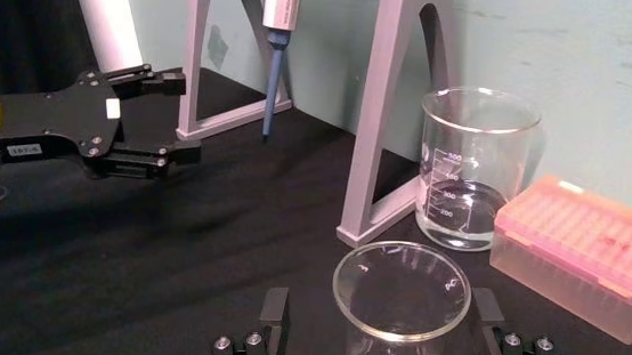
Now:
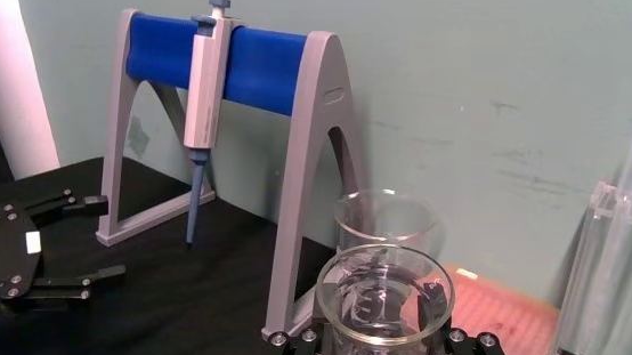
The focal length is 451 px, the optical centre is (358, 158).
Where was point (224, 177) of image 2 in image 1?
[300, 85]
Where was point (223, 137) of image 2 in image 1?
[301, 37]
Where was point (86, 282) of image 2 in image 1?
[162, 151]
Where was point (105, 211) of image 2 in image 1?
[183, 91]
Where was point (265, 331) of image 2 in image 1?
[339, 229]
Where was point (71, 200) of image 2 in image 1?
[150, 74]
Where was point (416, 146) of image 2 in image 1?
[521, 38]
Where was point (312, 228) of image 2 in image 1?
[391, 137]
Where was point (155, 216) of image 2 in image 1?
[232, 118]
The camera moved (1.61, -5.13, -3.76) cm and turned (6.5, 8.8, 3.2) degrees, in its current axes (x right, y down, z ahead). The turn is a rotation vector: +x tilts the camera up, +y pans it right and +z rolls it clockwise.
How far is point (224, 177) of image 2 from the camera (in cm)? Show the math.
Same point in image 1: (300, 85)
Lens distortion: small
With the camera's turn undone = (300, 85) rotated by (-6.5, -8.8, -3.2) degrees = (226, 141)
Shift in y = 141 - 177 = -36 px
Pixels from centre = 141 - 158 = -17 px
Depth = (focal length · move down - pixels from centre · move ahead) / shift = (451 · (-5.13) - (-17) · (-3.76)) / (-36) = (-2313.63 - 63.92) / (-36) = -2377.55 / (-36) = 66.0 cm
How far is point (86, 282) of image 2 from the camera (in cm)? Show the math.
Same point in image 1: (162, 151)
Lens distortion: small
With the camera's turn undone = (162, 151) rotated by (-6.5, -8.8, -3.2) degrees = (73, 218)
Shift in y = 218 - 282 = -64 px
Pixels from centre = 218 - 158 = 60 px
Depth = (focal length · move down - pixels from centre · move ahead) / shift = (451 · (-5.13) - 60 · (-3.76)) / (-64) = (-2313.63 - (-225.6)) / (-64) = -2088.03 / (-64) = 32.6 cm
